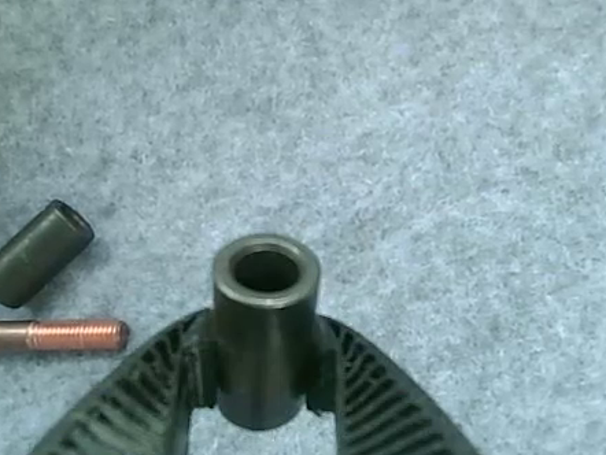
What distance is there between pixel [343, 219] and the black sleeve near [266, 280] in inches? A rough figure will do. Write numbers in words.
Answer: three inches
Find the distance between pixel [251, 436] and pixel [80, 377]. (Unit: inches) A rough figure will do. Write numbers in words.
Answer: two inches
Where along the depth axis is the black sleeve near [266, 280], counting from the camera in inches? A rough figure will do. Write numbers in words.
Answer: four inches
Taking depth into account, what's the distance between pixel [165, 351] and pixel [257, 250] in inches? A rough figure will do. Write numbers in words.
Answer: one inch
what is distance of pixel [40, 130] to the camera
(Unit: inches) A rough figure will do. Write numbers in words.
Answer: nine inches
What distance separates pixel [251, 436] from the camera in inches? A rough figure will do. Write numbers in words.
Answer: seven inches
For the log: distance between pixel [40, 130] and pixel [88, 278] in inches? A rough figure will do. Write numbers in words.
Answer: two inches
